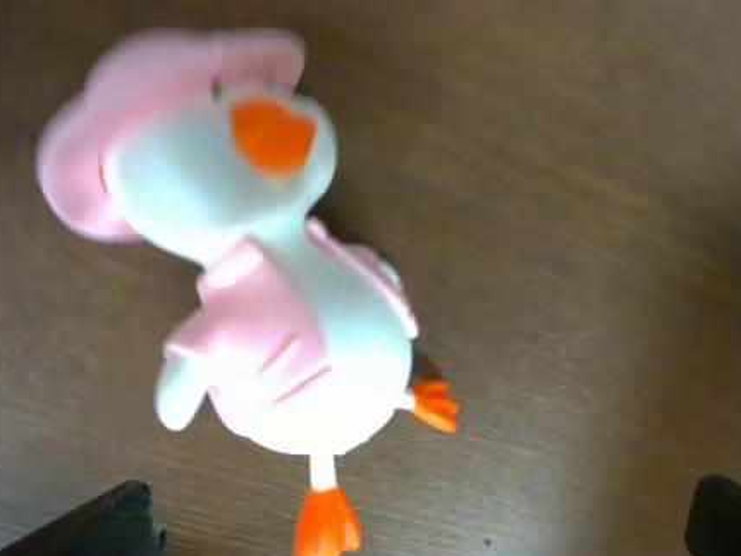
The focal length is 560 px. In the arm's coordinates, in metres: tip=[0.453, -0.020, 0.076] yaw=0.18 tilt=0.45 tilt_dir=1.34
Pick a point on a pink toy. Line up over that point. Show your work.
Pink toy: at (189, 148)
Going straight down, the gripper lands at: (376, 403)
Gap right in the picture ≈ -0.045 m
Gap up in the picture ≈ 0.066 m
Picture right, in the arm's axes = (cos(yaw), sin(yaw)) = (cos(0.18), sin(0.18)) = (0.984, 0.179)
Picture up, in the arm's axes = (-sin(yaw), cos(yaw)) = (-0.179, 0.984)
Move = gap right × picture right + gap up × picture up = -0.045 × (0.984, 0.179) + 0.066 × (-0.179, 0.984) = (-0.056, 0.057) m
Goal = tip + move = (0.453, -0.020) + (-0.056, 0.057) = (0.397, 0.037) m
Distance to move = √((-0.056)² + 0.057²) = 0.080 m
Lined up before moving (within 0.02 m)? 0.080 ≥ 0.02, so no
